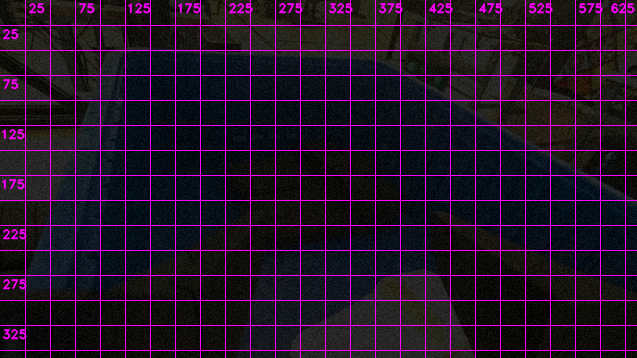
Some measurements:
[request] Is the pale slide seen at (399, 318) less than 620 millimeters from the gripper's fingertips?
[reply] Yes
